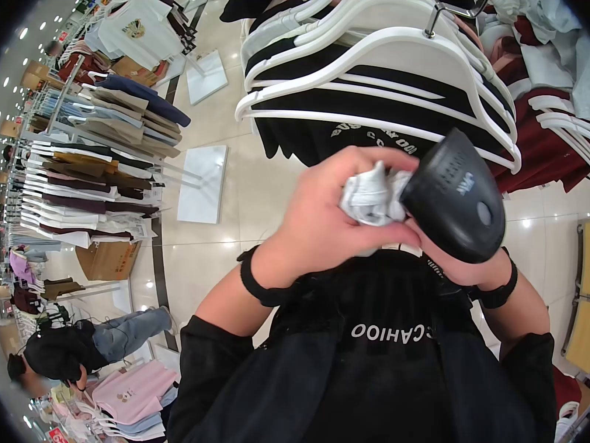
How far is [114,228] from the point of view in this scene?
70.6 cm

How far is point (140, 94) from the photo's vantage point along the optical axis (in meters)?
0.69

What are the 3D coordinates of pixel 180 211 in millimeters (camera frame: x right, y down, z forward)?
(-862, -83, 1557)

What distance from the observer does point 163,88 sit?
1771mm

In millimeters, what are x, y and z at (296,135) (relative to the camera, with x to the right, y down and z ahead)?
(2, -173, 433)

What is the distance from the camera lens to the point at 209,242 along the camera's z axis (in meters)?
1.50

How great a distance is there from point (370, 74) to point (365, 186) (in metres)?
0.16

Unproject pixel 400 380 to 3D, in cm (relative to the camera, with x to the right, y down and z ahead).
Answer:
(9.7, 14.6, 15.4)

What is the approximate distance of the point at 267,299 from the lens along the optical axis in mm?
245

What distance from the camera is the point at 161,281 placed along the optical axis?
1599 mm

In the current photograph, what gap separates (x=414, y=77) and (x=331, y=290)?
305 mm

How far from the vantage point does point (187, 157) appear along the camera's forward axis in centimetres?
156.7

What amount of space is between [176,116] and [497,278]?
4.466 ft

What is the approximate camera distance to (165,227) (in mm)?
1602

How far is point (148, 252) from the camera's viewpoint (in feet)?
5.42
